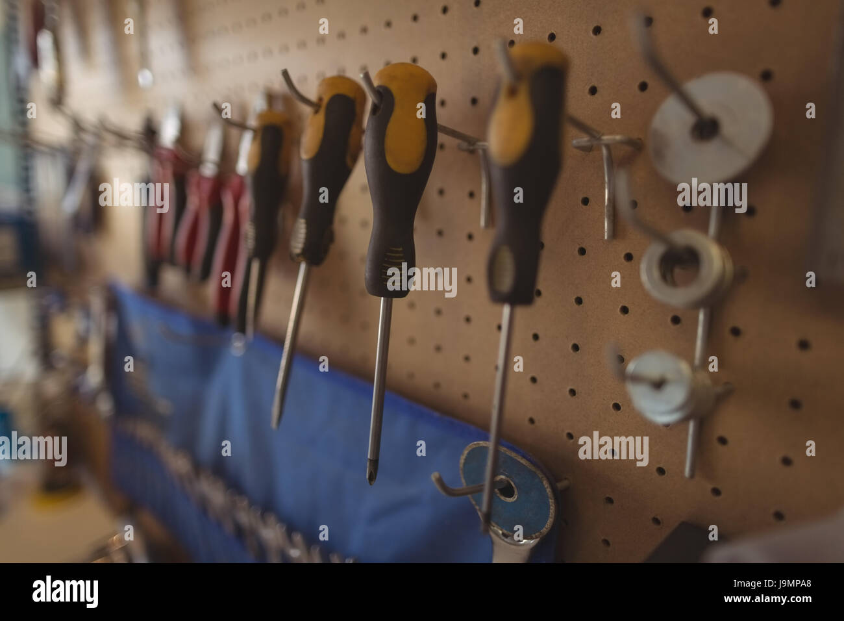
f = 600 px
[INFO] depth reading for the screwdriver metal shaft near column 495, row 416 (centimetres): 25
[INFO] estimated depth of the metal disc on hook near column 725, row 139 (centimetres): 25
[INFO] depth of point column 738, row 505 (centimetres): 27
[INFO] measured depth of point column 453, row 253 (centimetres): 37
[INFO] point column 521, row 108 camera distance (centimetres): 22
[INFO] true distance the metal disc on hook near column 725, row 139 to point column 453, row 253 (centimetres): 17
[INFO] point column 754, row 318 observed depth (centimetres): 26
